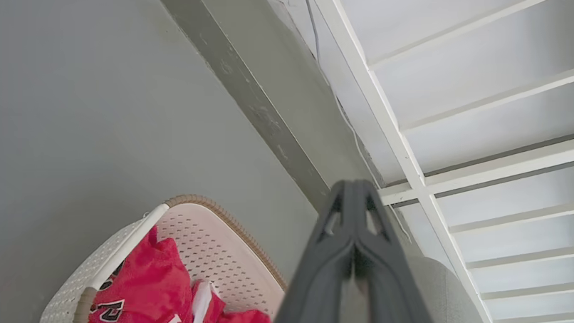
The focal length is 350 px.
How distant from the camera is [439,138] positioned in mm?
1036

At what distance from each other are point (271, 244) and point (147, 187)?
0.953ft

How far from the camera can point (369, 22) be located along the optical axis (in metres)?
0.951

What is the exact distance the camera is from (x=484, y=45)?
2.858 feet

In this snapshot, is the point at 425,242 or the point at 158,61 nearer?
the point at 158,61

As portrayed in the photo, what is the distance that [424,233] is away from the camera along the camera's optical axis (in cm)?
128.0

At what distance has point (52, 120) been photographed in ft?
1.583

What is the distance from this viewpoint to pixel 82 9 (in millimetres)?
559

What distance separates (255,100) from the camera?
0.765 metres

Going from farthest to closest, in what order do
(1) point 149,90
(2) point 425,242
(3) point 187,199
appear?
1. (2) point 425,242
2. (1) point 149,90
3. (3) point 187,199

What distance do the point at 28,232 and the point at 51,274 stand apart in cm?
5.5

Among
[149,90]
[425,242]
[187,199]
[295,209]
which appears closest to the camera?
[187,199]

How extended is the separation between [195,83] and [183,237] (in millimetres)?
319

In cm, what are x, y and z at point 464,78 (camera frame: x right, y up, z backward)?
(50.9, 24.1, -93.9)

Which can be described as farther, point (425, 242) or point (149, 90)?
point (425, 242)

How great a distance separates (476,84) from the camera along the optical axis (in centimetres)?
93.4

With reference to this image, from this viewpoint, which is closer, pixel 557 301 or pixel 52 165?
pixel 52 165

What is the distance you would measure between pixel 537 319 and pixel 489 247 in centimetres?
36.1

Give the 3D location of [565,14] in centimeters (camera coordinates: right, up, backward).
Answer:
(68.4, 36.8, -75.9)

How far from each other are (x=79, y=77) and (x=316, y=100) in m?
0.562

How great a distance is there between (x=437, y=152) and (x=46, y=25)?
985 mm

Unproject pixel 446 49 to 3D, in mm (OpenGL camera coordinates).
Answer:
(436, 311, -907)

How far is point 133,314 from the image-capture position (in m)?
0.418
